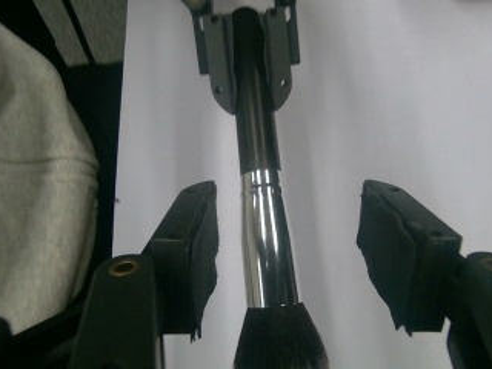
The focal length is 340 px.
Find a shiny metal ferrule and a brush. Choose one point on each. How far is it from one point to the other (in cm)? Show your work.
Shiny metal ferrule: pixel (269, 272), depth ≈ 11.1 cm
Brush: pixel (280, 343), depth ≈ 9.5 cm
Offset in the image plane ≈ 1.6 cm
Depth offset = 11.1 − 9.5 = 1.6 cm
Distance = √(offset in the image plane² + depth offset²) = √(1.6² + 1.6²) = 2.3 cm
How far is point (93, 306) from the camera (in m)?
0.057
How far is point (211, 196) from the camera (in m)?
0.094
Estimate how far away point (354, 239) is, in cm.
21.9
